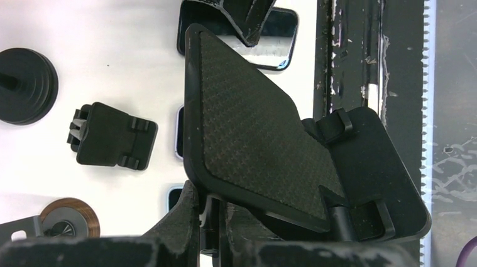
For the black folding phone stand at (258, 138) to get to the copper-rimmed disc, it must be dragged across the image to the left.
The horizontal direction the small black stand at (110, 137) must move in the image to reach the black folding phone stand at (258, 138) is right.
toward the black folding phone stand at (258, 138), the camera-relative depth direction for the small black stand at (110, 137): closer
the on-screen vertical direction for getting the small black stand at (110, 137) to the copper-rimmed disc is down
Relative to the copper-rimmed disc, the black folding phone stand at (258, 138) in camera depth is closer.
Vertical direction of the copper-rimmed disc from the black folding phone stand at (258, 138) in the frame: down
